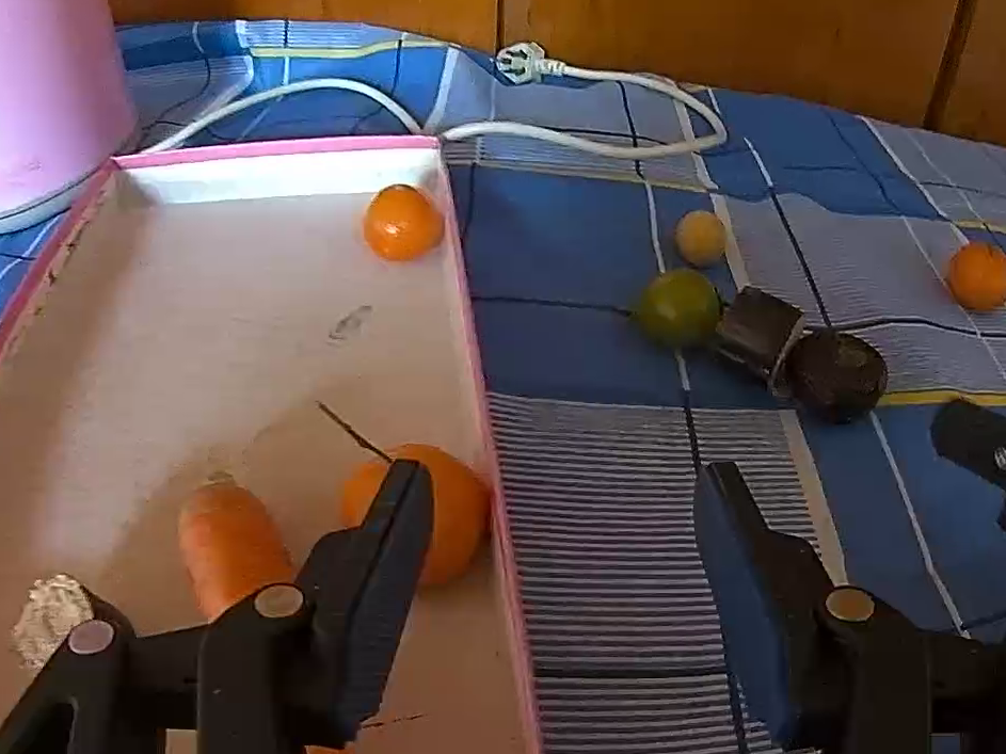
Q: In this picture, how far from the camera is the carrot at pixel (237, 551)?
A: approx. 0.143 m
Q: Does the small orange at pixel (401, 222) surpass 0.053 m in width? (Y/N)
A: N
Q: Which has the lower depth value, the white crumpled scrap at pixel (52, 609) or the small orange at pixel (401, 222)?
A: the white crumpled scrap
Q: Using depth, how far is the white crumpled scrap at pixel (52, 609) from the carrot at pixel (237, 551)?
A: approx. 0.059 m
